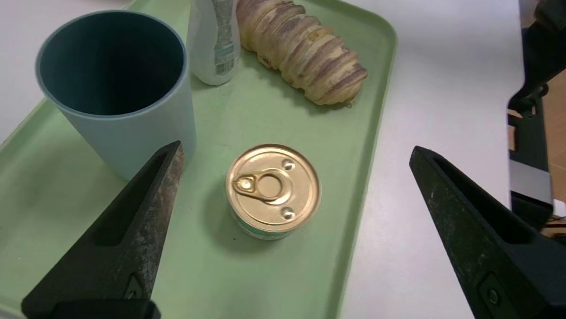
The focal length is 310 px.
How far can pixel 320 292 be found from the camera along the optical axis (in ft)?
0.717

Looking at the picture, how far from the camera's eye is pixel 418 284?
0.235m

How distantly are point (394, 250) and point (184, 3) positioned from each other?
12.56 inches

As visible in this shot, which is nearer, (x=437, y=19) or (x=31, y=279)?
(x=31, y=279)

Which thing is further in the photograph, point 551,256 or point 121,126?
point 121,126

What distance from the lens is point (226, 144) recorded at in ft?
0.845

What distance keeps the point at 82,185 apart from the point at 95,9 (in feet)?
0.632

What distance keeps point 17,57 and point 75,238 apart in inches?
7.17

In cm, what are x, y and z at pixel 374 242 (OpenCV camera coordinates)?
(7.3, 6.6, 24.4)

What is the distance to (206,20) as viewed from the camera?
220 millimetres

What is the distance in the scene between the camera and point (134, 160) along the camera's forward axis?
18.3 cm

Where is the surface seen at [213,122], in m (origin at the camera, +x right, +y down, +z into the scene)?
(-0.061, -0.032, 0.265)

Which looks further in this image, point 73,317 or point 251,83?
point 251,83

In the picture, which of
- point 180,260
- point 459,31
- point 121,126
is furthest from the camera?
point 459,31

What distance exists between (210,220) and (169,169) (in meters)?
0.133

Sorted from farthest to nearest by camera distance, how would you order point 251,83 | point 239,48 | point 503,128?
point 503,128 > point 251,83 > point 239,48

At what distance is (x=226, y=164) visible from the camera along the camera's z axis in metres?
0.250

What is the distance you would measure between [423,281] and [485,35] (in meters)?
0.329

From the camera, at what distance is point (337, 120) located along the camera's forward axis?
0.288 m

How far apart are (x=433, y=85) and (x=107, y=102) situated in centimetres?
31.4

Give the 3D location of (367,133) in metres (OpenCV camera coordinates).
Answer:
(0.079, -0.024, 0.288)

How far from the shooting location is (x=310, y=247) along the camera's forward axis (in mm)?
232

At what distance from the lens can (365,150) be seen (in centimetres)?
27.9
